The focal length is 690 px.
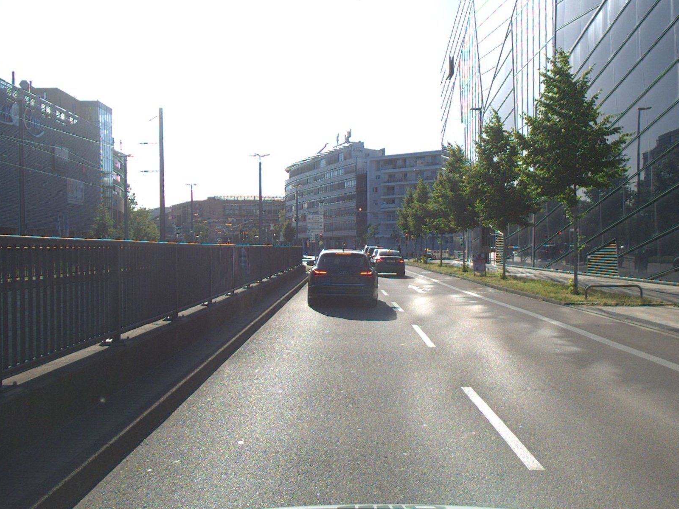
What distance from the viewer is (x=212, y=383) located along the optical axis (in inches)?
288

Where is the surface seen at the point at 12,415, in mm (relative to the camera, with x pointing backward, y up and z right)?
(-4436, -984, -2090)

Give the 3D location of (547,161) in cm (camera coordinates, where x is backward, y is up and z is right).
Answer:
(-2161, 282, 662)

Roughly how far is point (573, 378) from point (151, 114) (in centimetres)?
3685

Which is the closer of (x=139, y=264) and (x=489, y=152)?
(x=139, y=264)

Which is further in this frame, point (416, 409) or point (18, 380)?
point (416, 409)

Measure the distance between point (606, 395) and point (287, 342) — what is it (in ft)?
15.8

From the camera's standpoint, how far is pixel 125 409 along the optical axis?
18.2ft

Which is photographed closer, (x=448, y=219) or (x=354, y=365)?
(x=354, y=365)

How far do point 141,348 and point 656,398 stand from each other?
527cm

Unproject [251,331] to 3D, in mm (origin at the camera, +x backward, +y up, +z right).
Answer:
(-11282, -1201, -1452)

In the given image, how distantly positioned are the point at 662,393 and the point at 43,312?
599cm

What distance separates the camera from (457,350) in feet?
31.7

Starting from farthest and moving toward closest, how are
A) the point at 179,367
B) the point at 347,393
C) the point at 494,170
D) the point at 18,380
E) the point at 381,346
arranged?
the point at 494,170, the point at 381,346, the point at 179,367, the point at 347,393, the point at 18,380

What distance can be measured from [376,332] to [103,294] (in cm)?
575

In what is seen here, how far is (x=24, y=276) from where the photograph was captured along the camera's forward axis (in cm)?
501

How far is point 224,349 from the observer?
29.9 ft

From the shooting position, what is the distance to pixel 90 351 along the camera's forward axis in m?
5.97

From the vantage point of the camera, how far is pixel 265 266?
20268 millimetres

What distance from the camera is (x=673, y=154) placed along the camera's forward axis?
24.0 meters

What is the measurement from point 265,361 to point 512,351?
11.4 ft

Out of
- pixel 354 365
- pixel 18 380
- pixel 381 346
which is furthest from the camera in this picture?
pixel 381 346

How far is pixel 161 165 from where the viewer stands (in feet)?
133
